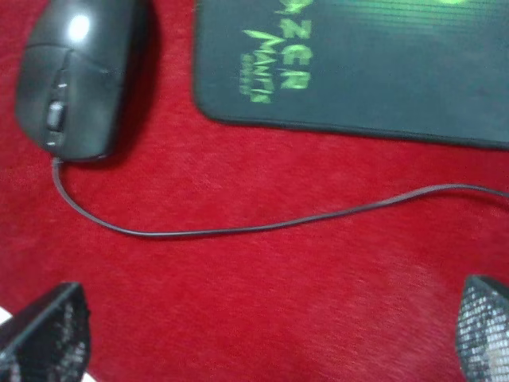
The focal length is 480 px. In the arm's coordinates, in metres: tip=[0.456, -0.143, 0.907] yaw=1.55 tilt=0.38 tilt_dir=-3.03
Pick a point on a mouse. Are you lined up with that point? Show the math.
Mouse: pixel (85, 48)
Spot straight below the gripper: (274, 240)
Error right in the picture ≈ -0.099 m
Error up in the picture ≈ 0.105 m
Picture right, in the arm's axes = (cos(yaw), sin(yaw)) = (cos(1.55), sin(1.55)) = (0.021, 1.000)
Picture up, in the arm's axes = (-sin(yaw), cos(yaw)) = (-1.000, 0.021)
Move = error right × picture right + error up × picture up = -0.099 × (0.021, 1.000) + 0.105 × (-1.000, 0.021) = (-0.107, -0.097) m
Goal = tip + move = (0.456, -0.143) + (-0.107, -0.097) = (0.349, -0.240) m
Length of the move = √((-0.107)² + (-0.097)²) = 0.144 m
Lined up (within 0.02 m)? 0.144 ≥ 0.02, so no
